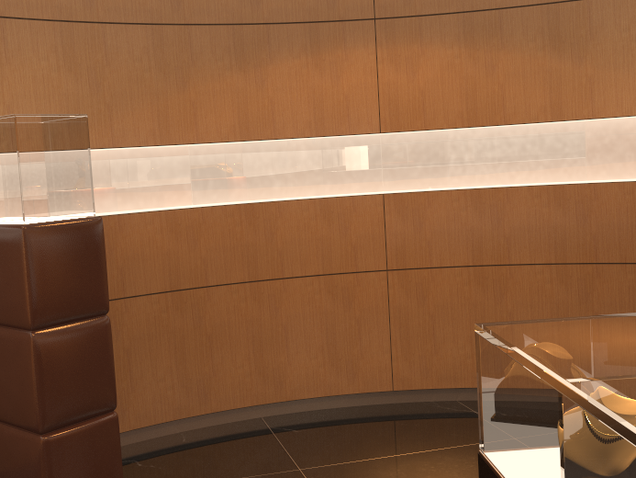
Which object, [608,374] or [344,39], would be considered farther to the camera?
[344,39]

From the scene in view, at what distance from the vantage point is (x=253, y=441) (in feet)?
16.5

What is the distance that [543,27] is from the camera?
5.28m

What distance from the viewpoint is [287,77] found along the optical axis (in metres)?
5.30

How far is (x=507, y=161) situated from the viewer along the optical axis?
5423 millimetres

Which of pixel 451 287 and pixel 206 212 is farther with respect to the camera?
pixel 451 287

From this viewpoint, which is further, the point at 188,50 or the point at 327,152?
the point at 327,152

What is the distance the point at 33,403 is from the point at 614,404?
9.30ft

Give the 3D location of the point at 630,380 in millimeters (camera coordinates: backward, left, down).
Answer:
(-1751, -648, 293)

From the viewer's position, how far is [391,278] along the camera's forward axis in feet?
18.2

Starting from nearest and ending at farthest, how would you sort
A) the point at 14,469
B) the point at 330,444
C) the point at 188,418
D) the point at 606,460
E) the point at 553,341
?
the point at 606,460, the point at 553,341, the point at 14,469, the point at 330,444, the point at 188,418

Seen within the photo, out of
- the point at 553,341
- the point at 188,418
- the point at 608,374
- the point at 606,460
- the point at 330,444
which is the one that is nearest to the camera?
the point at 606,460

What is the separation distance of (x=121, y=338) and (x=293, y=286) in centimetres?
119

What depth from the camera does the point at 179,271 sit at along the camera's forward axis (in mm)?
5124

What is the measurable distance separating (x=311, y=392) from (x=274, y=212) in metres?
1.25

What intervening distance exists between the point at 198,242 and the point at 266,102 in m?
1.01

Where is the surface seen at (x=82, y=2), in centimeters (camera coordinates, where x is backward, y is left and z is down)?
(-469, 139, -139)

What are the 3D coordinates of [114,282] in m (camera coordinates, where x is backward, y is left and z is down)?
(-4.89, 1.24, 0.27)

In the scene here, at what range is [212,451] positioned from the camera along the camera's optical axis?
192 inches

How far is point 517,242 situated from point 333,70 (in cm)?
165

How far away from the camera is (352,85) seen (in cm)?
539

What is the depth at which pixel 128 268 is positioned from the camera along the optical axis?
4.94 meters

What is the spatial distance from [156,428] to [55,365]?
1.59m
